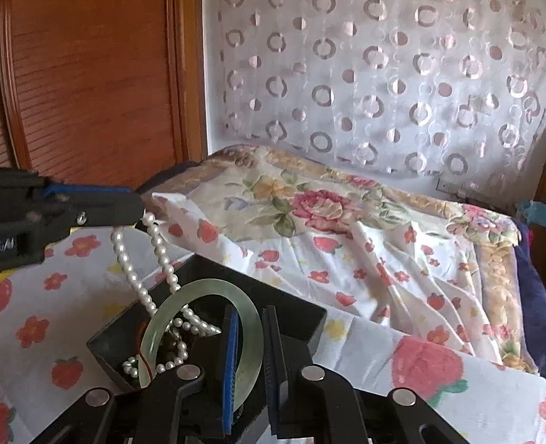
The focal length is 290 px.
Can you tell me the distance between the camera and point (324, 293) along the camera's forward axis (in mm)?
646

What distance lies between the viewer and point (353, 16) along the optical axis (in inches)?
55.87

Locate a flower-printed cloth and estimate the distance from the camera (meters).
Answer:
(27, 303), 0.246 meters

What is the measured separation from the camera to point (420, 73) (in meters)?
1.441

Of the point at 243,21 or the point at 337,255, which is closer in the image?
the point at 337,255

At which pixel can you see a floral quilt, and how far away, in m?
[299,207], 0.977 m

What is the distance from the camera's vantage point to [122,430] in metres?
0.055

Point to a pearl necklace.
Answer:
(161,254)

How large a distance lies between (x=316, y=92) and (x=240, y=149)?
831 millimetres

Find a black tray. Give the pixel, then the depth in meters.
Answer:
[299, 310], 0.209 meters

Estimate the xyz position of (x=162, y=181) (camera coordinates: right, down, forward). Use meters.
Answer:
(-0.428, -0.161, 1.083)

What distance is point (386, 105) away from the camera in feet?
5.354

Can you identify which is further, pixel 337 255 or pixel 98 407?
pixel 337 255

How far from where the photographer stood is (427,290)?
653 millimetres

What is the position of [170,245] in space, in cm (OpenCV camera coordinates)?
(-12.7, 2.9, 35.0)

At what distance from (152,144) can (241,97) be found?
1111 millimetres

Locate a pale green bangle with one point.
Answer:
(175, 308)

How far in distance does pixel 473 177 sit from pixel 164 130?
178.5cm

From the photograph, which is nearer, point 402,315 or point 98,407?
point 98,407

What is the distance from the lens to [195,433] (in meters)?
0.060

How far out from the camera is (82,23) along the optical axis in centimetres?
60.8

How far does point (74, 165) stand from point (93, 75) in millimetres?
301
